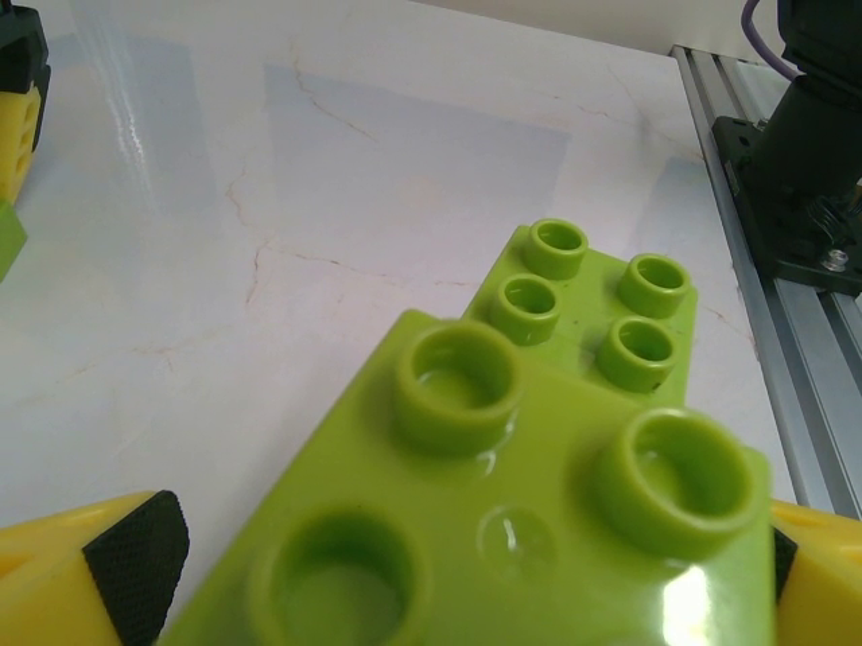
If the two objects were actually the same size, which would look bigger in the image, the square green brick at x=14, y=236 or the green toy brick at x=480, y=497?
The green toy brick

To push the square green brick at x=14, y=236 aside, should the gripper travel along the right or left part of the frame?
Left

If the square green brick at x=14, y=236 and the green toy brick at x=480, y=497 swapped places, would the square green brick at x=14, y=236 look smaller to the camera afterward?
No

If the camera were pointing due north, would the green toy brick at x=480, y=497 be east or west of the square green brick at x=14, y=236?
East

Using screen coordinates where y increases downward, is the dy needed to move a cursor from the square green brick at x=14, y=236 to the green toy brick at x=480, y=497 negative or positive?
Positive

